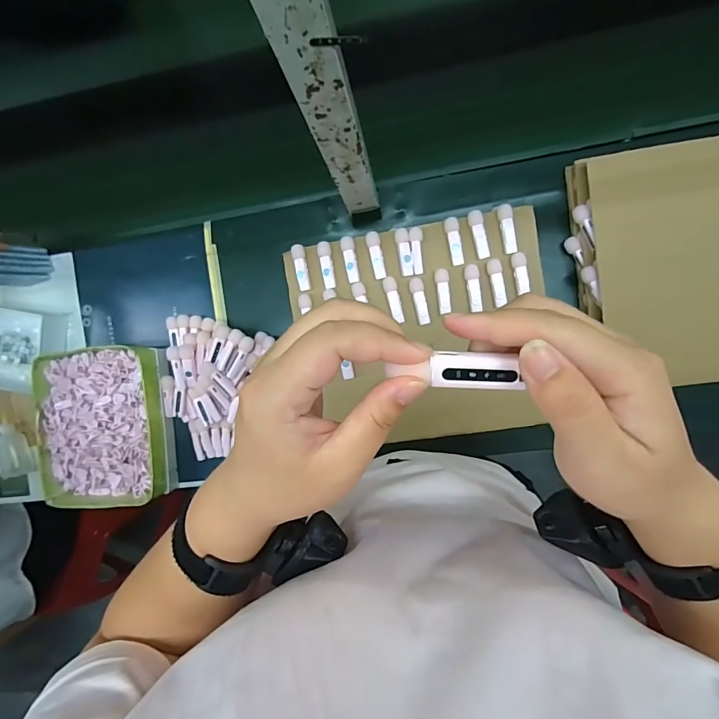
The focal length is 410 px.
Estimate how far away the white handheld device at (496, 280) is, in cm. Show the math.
Edge pixels: (492, 258), (501, 307)
Actual size ≈ 6.5 cm
Size in the image = √((501 − 492)² + (307 − 258)²) = 50 px
Distance from the camera = focal length × actual size / size in the image = 410 × 6.5 / 50 = 53.3 cm
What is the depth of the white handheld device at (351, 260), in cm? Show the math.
Edge pixels: (345, 236), (354, 283)
Actual size ≈ 6.6 cm
Size in the image = √((354 − 345)² + (283 − 236)²) = 48 px
Distance from the camera = focal length × actual size / size in the image = 410 × 6.6 / 48 = 56.4 cm
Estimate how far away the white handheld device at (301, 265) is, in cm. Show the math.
Edge pixels: (296, 244), (304, 291)
Actual size ≈ 6.8 cm
Size in the image = √((304 − 296)² + (291 − 244)²) = 48 px
Distance from the camera = focal length × actual size / size in the image = 410 × 6.8 / 48 = 58.1 cm
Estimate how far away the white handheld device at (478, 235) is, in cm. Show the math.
Edge pixels: (473, 210), (485, 259)
Actual size ≈ 6.7 cm
Size in the image = √((485 − 473)² + (259 − 210)²) = 50 px
Distance from the camera = focal length × actual size / size in the image = 410 × 6.7 / 50 = 54.9 cm
